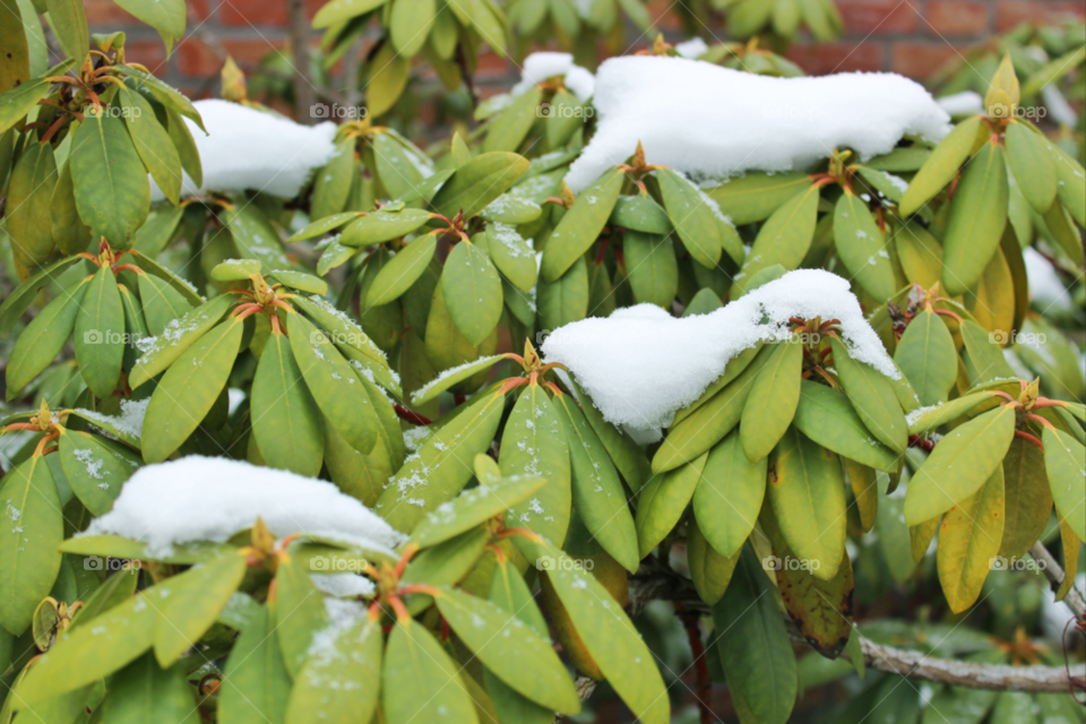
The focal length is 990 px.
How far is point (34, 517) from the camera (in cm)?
51.5
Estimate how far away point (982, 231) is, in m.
0.624
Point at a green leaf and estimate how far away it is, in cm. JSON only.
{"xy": [598, 488], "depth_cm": 52.7}
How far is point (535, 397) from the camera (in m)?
0.538
